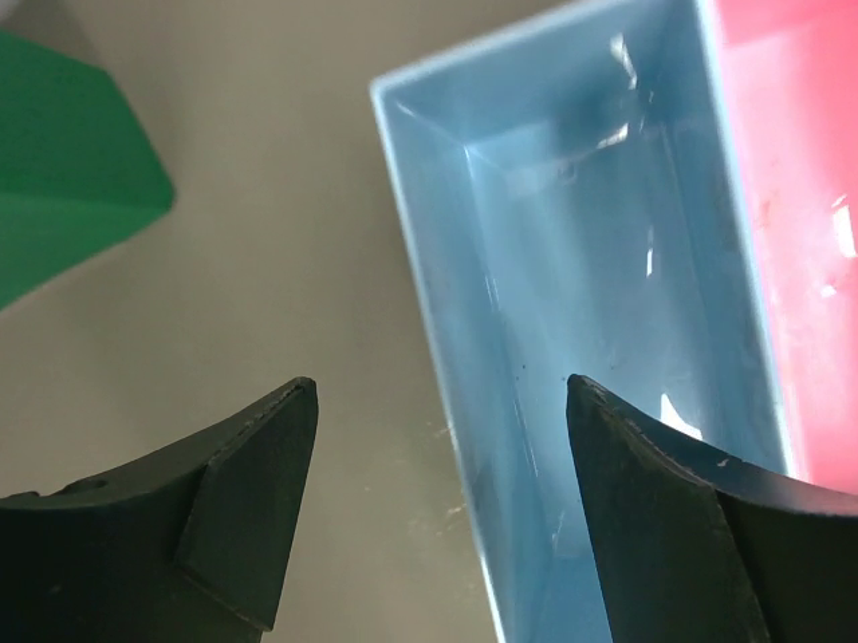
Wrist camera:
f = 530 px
State whether the end light blue bin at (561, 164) appears left or right of the gripper. Tell me briefly.
Looks like right.
How much further along its pointing direction must the tool tip go to reach the level of the end light blue bin (cm)? Tell me briefly.
Something like 8.0 cm.
